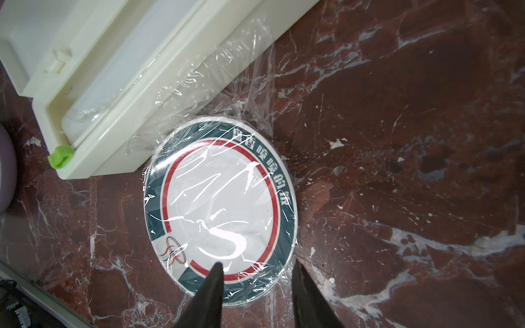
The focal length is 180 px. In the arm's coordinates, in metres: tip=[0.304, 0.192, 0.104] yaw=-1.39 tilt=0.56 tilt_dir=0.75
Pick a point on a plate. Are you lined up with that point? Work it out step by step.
Plate: at (221, 204)
Spot straight below the gripper: (285, 224)
Error right in the picture ≈ -0.074 m
Error up in the picture ≈ 0.009 m
Picture right, in the arm's axes = (cos(yaw), sin(yaw)) = (cos(-1.39), sin(-1.39)) = (0.180, -0.984)
Picture up, in the arm's axes = (-sin(yaw), cos(yaw)) = (0.984, 0.180)
Move = error right * picture right + error up * picture up = -0.074 * (0.180, -0.984) + 0.009 * (0.984, 0.180) = (-0.004, 0.074) m
Goal = tip + move = (0.304, 0.192) + (-0.004, 0.074) = (0.300, 0.266) m
Length of the move = sqrt((-0.004)^2 + 0.074^2) = 0.074 m
Lined up (within 0.02 m)? 0.074 >= 0.02, so no
